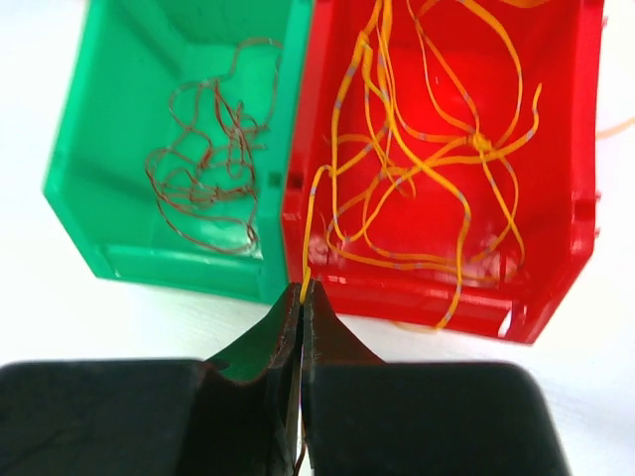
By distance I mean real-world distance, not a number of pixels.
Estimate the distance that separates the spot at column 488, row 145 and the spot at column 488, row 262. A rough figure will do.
They're about 7cm apart.
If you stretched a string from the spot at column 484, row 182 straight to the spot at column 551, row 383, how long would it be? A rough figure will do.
Looks like 12cm.
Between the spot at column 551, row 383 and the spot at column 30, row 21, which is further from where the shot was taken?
That's the spot at column 30, row 21.
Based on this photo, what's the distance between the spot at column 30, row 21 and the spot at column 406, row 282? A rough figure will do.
Estimated: 36cm.
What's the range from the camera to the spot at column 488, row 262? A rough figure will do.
The depth is 22cm.
